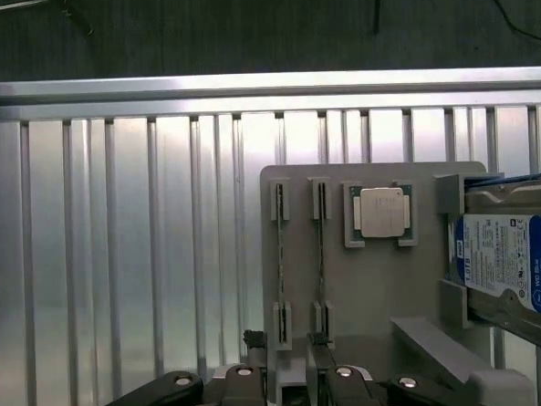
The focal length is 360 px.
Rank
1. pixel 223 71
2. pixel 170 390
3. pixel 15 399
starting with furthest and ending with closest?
pixel 223 71 → pixel 15 399 → pixel 170 390

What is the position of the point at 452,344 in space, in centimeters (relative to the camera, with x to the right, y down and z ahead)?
(13.6, 10.5, 26.3)

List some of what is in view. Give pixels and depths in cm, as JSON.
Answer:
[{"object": "grey holder", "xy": [361, 288], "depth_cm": 32.4}, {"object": "hard drive", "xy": [507, 260], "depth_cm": 24.2}, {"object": "slatted metal table", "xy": [115, 260], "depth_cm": 32.9}, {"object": "loose processor", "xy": [380, 212], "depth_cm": 31.3}]

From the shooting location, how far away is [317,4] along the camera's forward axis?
1201 millimetres

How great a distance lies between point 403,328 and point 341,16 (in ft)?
3.813

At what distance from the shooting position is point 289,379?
11.37 inches

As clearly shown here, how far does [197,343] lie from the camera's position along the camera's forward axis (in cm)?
32.8

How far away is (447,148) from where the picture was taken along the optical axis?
13.40 inches

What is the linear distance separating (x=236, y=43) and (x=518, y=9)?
96.7cm

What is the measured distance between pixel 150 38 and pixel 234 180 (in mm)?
1058

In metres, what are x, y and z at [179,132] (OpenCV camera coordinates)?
(-0.085, -0.065, 0.335)

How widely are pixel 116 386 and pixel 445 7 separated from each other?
1421mm

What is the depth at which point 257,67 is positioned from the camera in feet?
3.882

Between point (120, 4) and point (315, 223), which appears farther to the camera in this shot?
point (120, 4)

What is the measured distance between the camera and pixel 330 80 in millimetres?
337

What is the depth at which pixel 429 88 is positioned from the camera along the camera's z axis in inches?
13.50

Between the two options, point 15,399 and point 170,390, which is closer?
point 170,390

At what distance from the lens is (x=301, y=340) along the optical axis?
320mm
